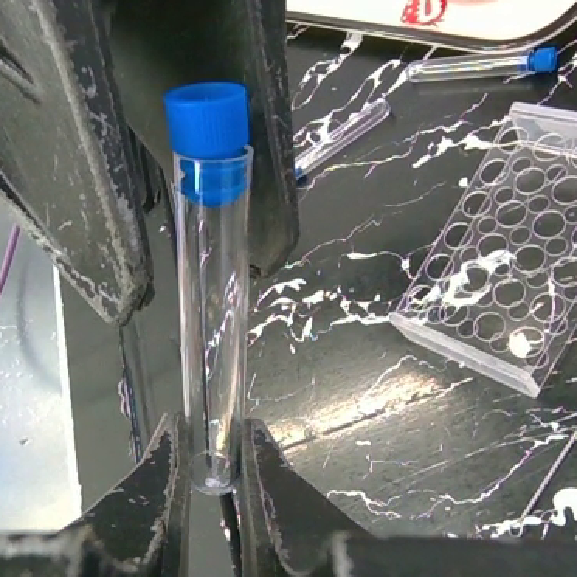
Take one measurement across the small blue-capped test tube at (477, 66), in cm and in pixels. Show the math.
Real size ≈ 8.8 cm
Opposite edges: (406, 74), (556, 58)
Apparent size = sqrt((556 - 406)^2 + (74 - 58)^2) = 151 px
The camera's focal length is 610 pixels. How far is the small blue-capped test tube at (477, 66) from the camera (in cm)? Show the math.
Distance = focal length * real size / apparent size = 610 * 8.8 / 151 = 35.5 cm
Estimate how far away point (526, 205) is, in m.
0.327
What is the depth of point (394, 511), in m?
0.323
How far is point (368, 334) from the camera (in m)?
0.362
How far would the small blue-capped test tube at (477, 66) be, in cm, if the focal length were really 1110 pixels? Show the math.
Distance = focal length * real size / apparent size = 1110 * 8.8 / 151 = 64.7 cm
